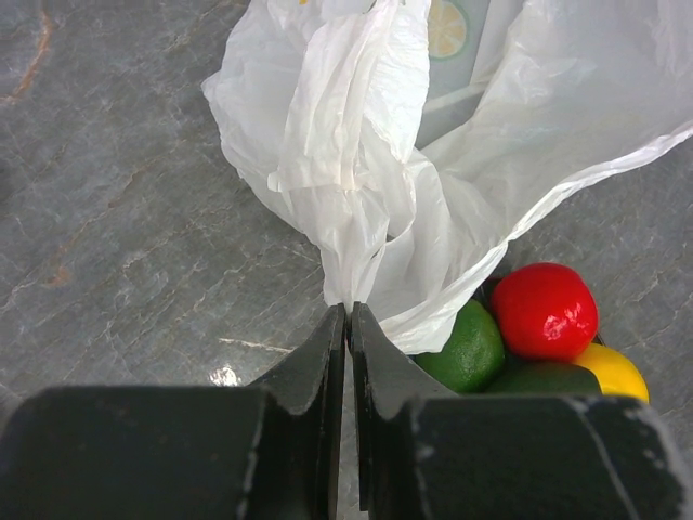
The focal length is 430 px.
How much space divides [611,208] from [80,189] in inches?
19.13

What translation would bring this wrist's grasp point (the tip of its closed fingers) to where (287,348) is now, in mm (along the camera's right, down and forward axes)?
(-53, 54, 207)

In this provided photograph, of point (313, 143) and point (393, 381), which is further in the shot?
point (313, 143)

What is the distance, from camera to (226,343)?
1.145 ft

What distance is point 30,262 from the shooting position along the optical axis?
0.333 metres

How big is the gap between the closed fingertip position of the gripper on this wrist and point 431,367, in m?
0.180

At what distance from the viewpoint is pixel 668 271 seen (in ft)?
1.380

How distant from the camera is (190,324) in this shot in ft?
1.135

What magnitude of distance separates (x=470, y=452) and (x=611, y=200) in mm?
466

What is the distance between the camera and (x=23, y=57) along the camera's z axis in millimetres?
348

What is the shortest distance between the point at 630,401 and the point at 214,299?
1.136ft

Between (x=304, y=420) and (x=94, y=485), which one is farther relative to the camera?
(x=304, y=420)

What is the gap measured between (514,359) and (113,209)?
0.343 meters

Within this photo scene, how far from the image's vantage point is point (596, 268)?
0.408m

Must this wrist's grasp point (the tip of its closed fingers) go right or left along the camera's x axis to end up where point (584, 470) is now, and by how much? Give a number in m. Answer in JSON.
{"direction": "right", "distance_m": 0.018}

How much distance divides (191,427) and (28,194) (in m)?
0.399

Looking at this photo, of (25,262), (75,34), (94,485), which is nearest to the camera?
(94,485)

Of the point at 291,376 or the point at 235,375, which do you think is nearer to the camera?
the point at 291,376

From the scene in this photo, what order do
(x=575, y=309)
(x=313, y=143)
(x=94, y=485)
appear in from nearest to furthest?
(x=94, y=485) < (x=313, y=143) < (x=575, y=309)

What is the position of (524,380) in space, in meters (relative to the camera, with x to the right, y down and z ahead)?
(0.115, 0.080, 0.281)

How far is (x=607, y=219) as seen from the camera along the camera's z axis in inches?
16.38

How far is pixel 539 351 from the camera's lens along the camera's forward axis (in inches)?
12.11

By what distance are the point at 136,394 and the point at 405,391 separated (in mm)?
54

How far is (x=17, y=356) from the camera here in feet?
1.063

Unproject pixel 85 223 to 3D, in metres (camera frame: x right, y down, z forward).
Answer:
(-0.218, -0.031, 0.342)

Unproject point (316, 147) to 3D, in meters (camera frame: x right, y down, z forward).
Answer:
(-0.015, -0.047, 0.175)

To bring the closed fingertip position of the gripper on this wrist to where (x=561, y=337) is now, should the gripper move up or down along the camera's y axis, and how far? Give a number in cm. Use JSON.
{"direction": "down", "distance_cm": 3.6}
